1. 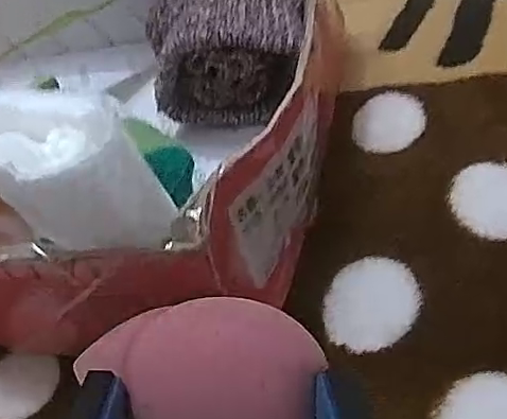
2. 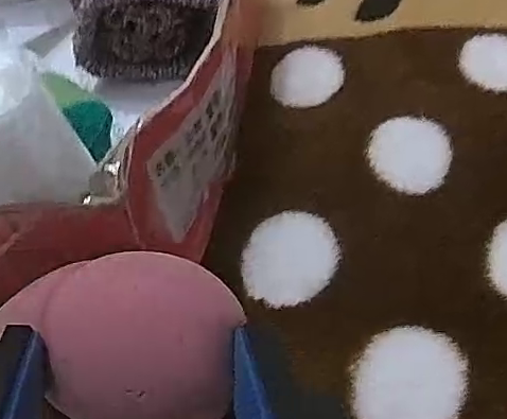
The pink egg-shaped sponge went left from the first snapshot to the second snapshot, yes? yes
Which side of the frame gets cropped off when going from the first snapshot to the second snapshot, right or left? left
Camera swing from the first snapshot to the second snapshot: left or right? right
